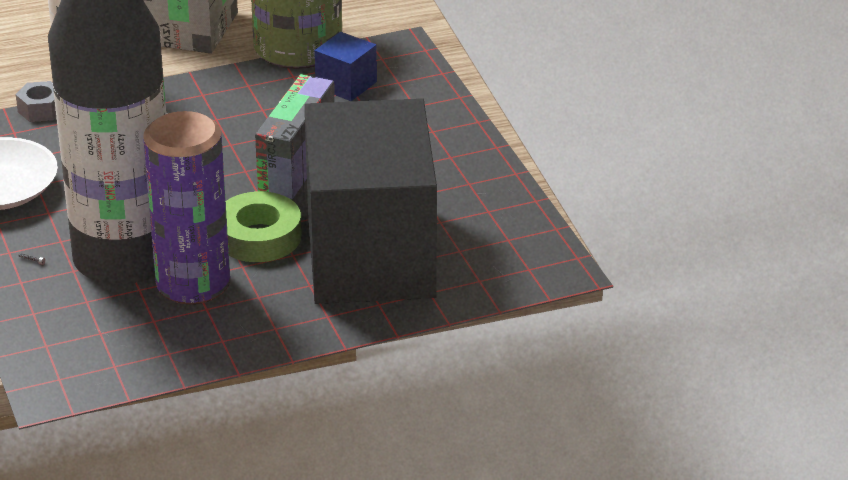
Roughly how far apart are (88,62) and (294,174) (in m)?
0.22

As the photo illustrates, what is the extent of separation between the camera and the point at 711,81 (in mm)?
3069

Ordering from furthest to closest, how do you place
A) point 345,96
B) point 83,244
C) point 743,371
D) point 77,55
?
1. point 743,371
2. point 345,96
3. point 83,244
4. point 77,55

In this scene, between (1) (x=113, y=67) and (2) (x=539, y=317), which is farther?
(2) (x=539, y=317)

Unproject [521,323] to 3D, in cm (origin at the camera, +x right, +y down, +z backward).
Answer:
(11.4, 9.7, -264.5)

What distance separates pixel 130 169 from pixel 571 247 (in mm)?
329

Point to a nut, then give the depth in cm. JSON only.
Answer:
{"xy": [36, 101], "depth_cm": 178.7}

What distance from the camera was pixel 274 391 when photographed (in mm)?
2545

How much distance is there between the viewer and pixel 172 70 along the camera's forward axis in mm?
1859

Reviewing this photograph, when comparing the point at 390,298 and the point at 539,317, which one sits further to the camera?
the point at 539,317

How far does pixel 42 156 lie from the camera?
5.671ft

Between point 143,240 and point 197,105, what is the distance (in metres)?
0.23

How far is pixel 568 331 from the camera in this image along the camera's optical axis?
8.637ft

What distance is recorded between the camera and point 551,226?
1682mm

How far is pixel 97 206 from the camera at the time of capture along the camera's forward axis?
5.200 feet

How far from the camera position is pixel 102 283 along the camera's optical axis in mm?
1625

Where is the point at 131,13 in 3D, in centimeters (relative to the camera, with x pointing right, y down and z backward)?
(-19.6, -15.2, -151.7)

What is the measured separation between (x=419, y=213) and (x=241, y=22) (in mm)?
419

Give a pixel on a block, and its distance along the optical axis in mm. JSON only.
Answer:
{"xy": [347, 64], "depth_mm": 1800}
